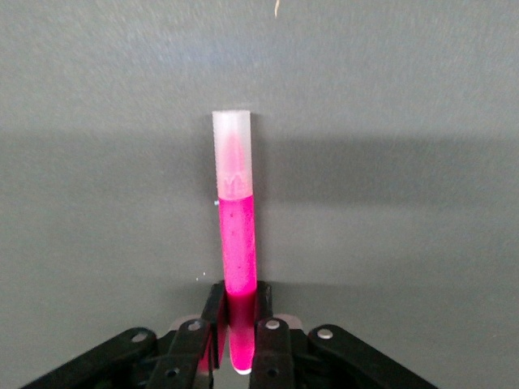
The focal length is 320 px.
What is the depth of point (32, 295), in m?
0.17
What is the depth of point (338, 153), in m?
0.14
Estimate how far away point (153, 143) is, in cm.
14.0
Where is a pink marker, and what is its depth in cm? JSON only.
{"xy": [231, 125], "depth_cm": 11.7}
